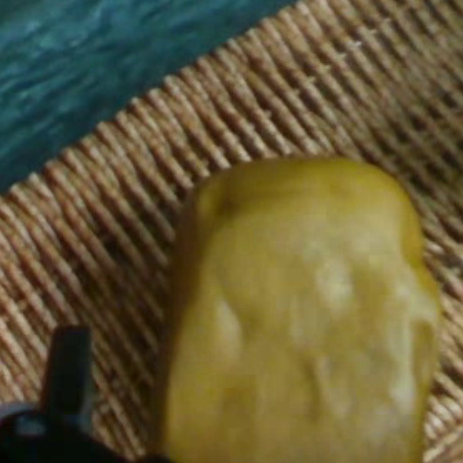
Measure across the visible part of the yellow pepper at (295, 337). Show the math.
Real size ≈ 5.0 cm
Edge pixels: (169, 324), (436, 352)
Size in pixels = √((436 - 169)² + (352 - 324)²) = 268 px
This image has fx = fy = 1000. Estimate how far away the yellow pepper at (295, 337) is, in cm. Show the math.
Distance from the camera = focal length · real size / size in pixels = 1000 · 5.0 / 268 = 18.7 cm
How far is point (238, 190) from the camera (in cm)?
20.1
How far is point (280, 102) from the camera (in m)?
0.248
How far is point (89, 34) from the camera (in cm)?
17.5
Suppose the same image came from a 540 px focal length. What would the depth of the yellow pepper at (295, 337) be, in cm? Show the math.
Distance from the camera = focal length · real size / size in pixels = 540 · 5.0 / 268 = 10.1 cm
